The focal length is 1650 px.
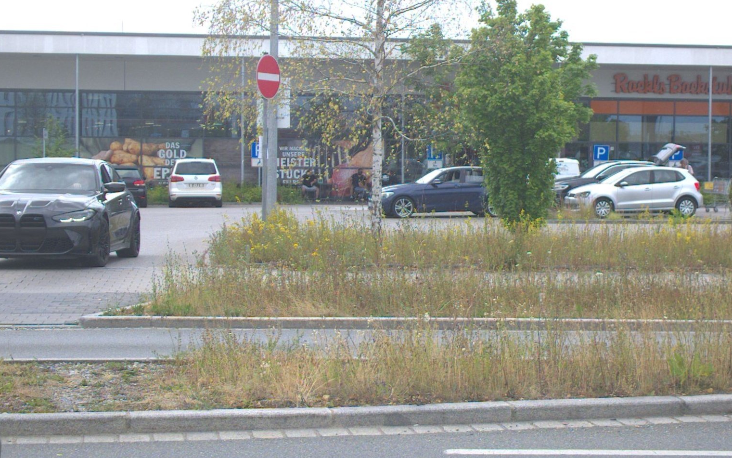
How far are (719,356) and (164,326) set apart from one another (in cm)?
630

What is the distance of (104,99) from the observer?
67985 millimetres

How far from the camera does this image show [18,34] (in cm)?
6294

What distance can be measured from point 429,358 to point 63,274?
11.0 meters

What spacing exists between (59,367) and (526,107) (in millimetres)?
18187

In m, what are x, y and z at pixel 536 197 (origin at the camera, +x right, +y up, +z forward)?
(3.05, 0.55, 29.39)

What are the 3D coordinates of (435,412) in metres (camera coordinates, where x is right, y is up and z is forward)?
(0.39, -1.02, 9.21)

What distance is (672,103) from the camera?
71.6m

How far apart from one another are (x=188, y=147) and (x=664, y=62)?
781 inches

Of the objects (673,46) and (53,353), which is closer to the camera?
(53,353)

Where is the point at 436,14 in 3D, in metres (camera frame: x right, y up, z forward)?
(1.05, 3.20, 24.69)

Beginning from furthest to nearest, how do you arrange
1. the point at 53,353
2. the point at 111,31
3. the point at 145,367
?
the point at 111,31 > the point at 53,353 > the point at 145,367

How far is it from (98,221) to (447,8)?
18.3 ft

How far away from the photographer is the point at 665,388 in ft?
32.7

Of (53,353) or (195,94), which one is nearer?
(53,353)

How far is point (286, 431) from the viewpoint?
352 inches

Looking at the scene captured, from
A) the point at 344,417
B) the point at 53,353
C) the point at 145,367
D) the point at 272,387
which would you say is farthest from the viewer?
the point at 53,353

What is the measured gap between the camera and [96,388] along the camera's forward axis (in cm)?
1022

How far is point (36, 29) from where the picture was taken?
2479 inches

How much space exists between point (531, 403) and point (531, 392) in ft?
0.54

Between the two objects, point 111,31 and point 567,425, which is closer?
point 567,425

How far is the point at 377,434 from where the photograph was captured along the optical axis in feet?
29.6

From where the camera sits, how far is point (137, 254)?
79.5 ft
